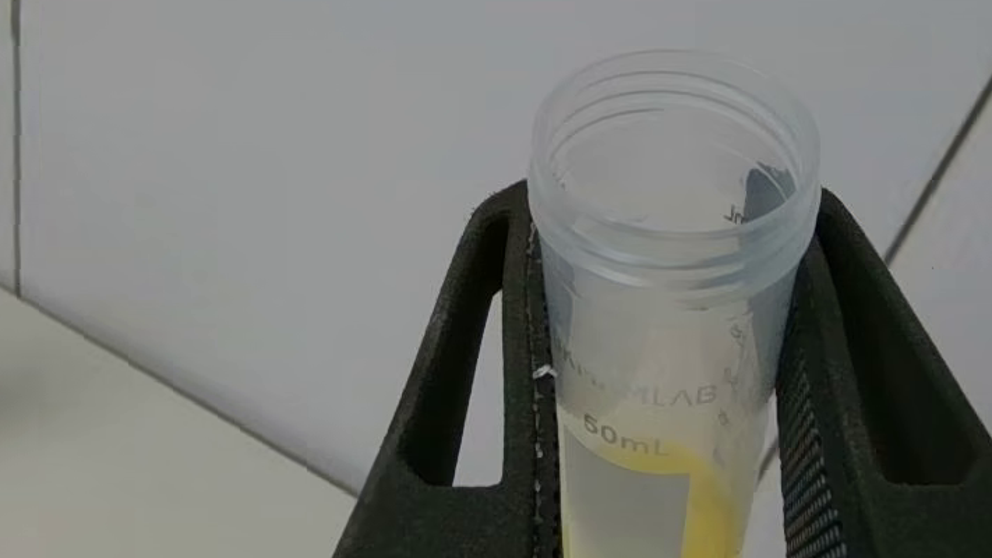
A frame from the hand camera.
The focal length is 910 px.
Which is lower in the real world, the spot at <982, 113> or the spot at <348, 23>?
The spot at <348, 23>
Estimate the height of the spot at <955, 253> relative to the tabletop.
251 millimeters
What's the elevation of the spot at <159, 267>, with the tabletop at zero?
66 millimeters
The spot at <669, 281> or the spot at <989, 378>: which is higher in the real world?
The spot at <669, 281>
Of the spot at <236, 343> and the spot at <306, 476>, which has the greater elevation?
The spot at <236, 343>
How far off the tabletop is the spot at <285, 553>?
0 millimeters
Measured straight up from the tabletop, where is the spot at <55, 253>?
39 millimeters
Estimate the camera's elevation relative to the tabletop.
371 millimeters
